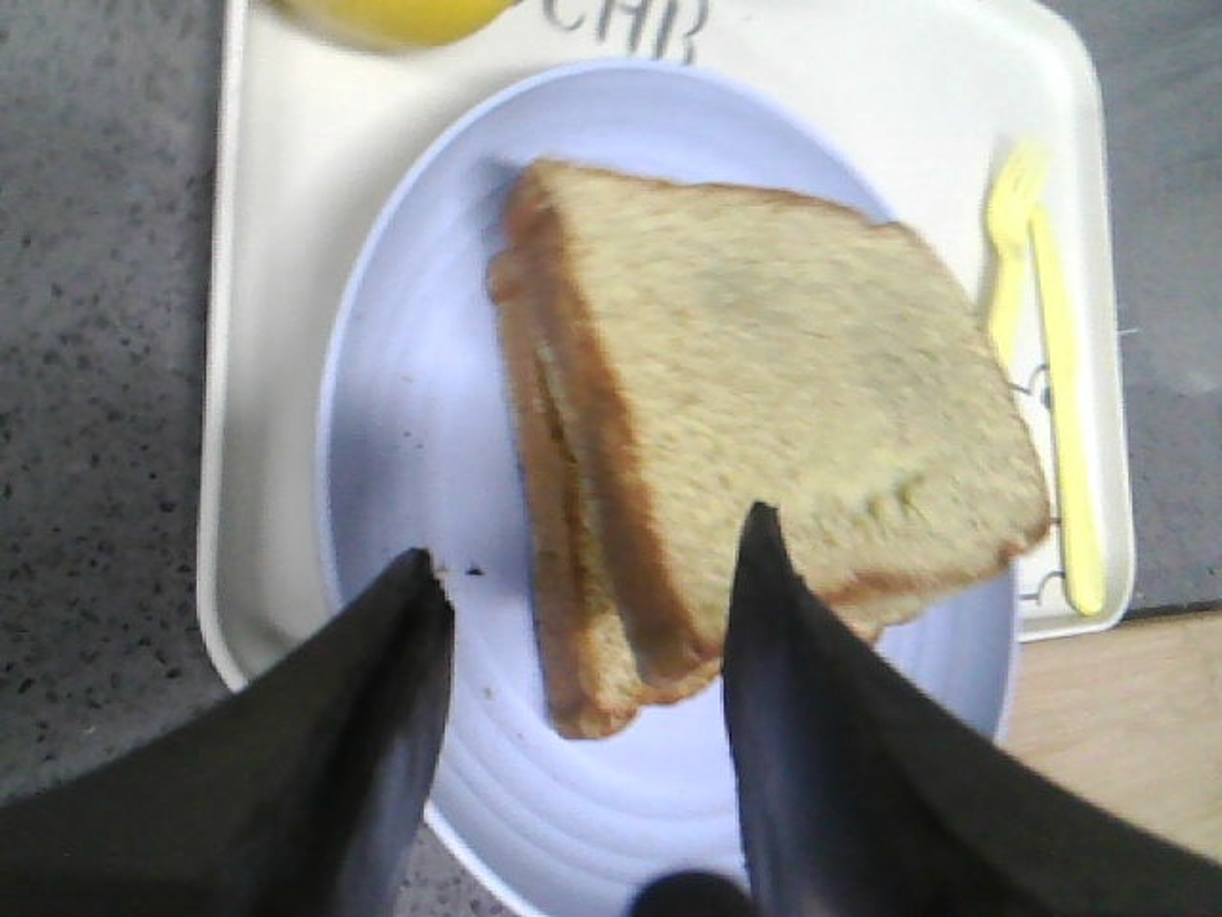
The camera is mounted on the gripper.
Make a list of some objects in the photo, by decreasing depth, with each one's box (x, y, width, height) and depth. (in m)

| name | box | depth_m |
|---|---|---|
| yellow object | [985, 141, 63, 230] | 0.400 |
| yellow object | [1029, 204, 77, 411] | 0.396 |
| white tray | [199, 0, 935, 688] | 0.376 |
| light purple plate | [317, 61, 697, 856] | 0.218 |
| sandwich | [489, 160, 559, 577] | 0.197 |

